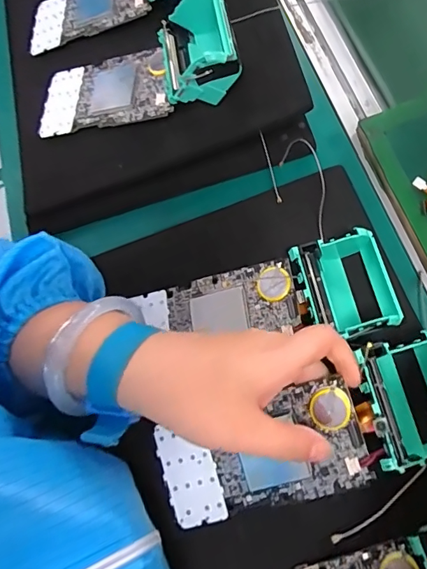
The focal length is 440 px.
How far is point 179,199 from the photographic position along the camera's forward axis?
38.7cm

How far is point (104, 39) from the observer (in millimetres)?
383

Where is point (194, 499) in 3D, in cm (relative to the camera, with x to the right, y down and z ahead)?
(-0.8, 12.9, 32.6)

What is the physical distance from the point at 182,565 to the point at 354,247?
0.23 m

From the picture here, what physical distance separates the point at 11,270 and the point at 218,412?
15.9cm

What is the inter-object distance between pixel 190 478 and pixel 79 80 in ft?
1.06

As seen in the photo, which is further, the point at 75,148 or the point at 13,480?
the point at 75,148

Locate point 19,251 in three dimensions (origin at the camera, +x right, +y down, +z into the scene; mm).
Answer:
(-121, -26, 313)

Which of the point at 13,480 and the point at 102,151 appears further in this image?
the point at 102,151

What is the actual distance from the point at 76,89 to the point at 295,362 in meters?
0.30

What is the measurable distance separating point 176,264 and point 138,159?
3.96 inches

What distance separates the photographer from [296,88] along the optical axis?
302mm

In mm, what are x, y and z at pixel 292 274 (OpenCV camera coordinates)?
(59, -10, 326)

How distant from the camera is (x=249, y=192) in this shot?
36.5 centimetres

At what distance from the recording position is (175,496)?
329 millimetres

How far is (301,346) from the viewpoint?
264mm

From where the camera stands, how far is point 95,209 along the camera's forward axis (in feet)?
1.28

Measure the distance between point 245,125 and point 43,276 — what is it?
172 mm

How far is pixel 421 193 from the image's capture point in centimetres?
32.3

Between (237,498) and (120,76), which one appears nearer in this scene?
(237,498)

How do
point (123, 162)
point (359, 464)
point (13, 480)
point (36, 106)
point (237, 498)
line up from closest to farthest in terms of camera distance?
point (13, 480)
point (359, 464)
point (237, 498)
point (123, 162)
point (36, 106)

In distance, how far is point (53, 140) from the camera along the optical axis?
391 millimetres

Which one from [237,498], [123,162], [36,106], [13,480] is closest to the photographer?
[13,480]
